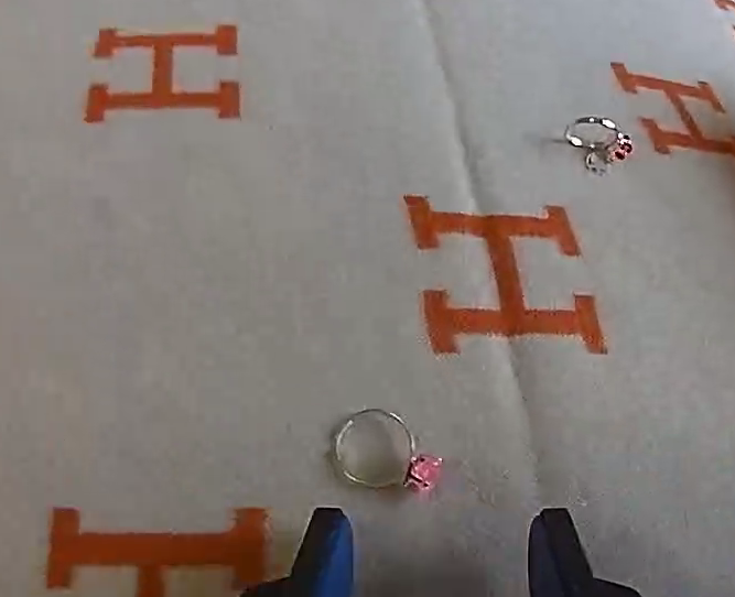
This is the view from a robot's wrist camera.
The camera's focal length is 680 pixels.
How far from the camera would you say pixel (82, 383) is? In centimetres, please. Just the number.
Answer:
13.8
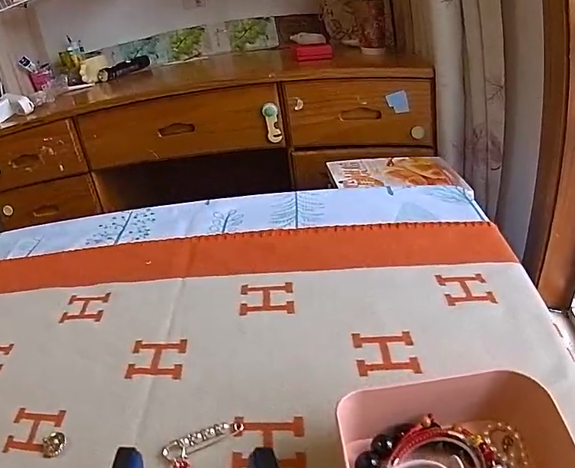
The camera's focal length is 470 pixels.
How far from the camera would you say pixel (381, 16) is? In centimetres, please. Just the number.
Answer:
109.1
